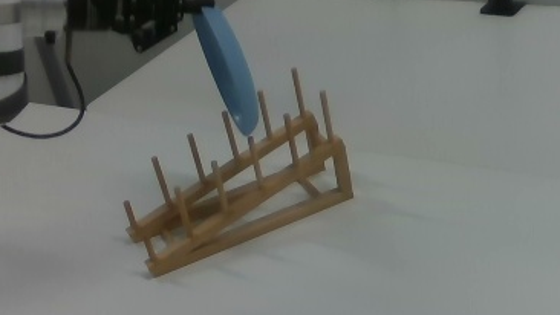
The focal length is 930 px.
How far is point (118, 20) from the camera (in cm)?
111.6
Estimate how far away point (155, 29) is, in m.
1.148
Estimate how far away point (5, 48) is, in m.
0.951
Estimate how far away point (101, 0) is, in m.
1.067
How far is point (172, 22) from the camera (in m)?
1.147
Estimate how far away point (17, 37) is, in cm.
96.6
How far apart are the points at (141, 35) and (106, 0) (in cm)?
8.1
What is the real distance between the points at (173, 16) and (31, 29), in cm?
17.1
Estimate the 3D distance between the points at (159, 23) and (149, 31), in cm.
1.9
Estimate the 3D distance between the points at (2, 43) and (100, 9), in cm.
15.1
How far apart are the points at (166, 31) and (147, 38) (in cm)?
2.4
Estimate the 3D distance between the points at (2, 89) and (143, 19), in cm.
22.0
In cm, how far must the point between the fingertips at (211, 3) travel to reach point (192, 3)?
3.1
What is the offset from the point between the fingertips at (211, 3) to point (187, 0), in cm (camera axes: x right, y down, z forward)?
-2.6, 0.2, -2.6
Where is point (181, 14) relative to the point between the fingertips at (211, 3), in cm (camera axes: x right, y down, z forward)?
-3.4, 1.7, -2.0
